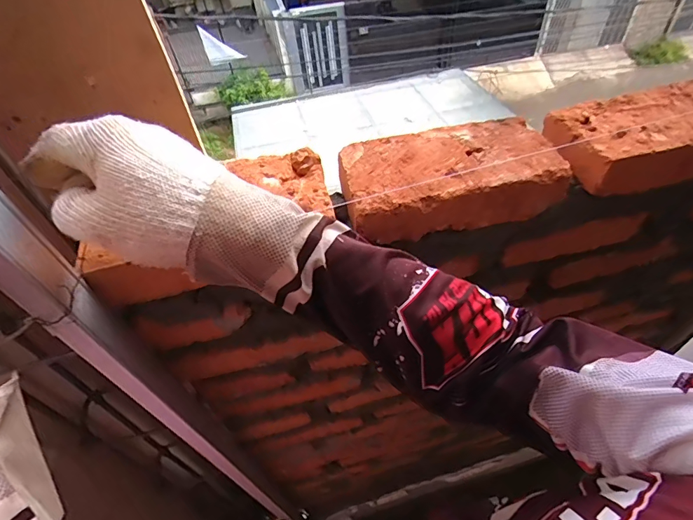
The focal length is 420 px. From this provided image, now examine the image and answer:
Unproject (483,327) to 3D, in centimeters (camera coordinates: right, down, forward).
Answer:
(9.9, 4.8, 29.4)

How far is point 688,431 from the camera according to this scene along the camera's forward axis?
0.211m

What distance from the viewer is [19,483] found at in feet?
0.822

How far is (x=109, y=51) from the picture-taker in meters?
0.327

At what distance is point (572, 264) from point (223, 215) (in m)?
0.436

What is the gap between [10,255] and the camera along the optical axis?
0.840ft

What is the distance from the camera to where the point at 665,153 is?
373mm

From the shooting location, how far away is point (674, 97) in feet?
1.437

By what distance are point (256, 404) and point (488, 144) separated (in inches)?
17.49

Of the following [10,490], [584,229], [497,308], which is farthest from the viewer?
[584,229]

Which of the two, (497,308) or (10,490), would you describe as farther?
(497,308)

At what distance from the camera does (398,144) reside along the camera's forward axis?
15.94 inches

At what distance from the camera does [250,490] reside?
2.311 ft

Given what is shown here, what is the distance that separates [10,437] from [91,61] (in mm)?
261

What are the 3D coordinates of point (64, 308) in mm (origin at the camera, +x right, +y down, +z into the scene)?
(-185, 32, 293)

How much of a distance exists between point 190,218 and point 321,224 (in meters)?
0.076

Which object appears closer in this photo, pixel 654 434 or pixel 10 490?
pixel 654 434

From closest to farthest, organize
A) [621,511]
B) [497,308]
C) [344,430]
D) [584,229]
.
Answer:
[621,511], [497,308], [584,229], [344,430]

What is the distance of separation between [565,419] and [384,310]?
0.436 ft

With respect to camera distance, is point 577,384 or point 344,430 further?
point 344,430

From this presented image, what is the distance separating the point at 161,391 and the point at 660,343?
0.843 m

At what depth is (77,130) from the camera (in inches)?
9.59

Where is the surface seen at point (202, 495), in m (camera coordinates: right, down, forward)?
(-0.285, 0.471, 0.866)
